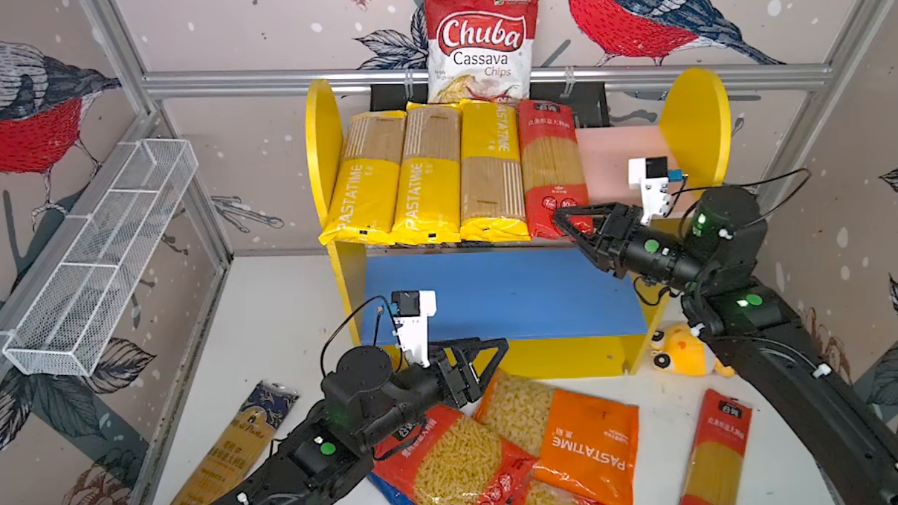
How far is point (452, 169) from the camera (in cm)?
75.3
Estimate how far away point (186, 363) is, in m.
1.109
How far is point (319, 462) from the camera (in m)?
0.552
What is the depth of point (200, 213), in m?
1.159
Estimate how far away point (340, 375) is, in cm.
54.3
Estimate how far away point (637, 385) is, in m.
1.011
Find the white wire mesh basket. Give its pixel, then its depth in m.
(133, 213), 0.869 m
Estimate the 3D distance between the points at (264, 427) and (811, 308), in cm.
103.3
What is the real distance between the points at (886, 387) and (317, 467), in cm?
87.1
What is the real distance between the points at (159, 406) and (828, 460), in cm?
104.8
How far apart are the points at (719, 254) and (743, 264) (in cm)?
3.0
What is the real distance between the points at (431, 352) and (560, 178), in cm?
29.3
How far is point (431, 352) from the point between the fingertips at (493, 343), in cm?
9.5
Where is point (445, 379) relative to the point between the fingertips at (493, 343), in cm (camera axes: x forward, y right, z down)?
-8.5, -6.1, 3.3
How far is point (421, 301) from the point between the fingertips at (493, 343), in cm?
11.9
